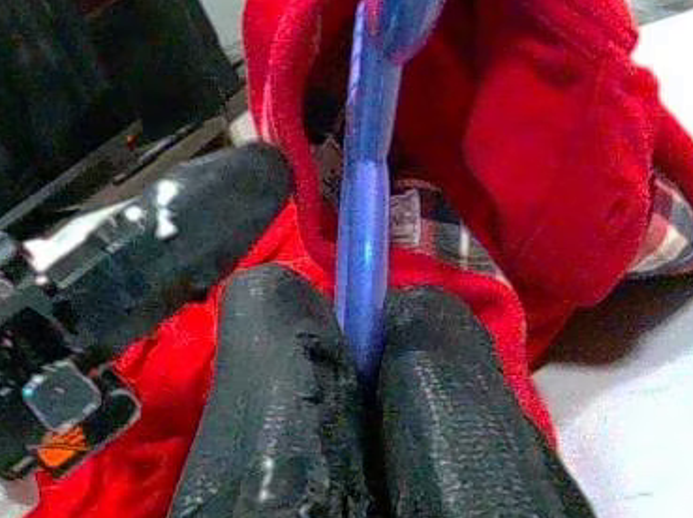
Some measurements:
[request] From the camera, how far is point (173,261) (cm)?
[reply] 19.8 cm
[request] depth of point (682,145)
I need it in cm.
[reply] 27.5 cm
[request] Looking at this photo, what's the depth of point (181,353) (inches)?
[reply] 13.6 in
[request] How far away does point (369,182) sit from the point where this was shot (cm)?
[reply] 9.4 cm
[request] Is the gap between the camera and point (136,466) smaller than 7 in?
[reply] No
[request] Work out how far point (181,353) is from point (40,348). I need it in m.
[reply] 0.162 m
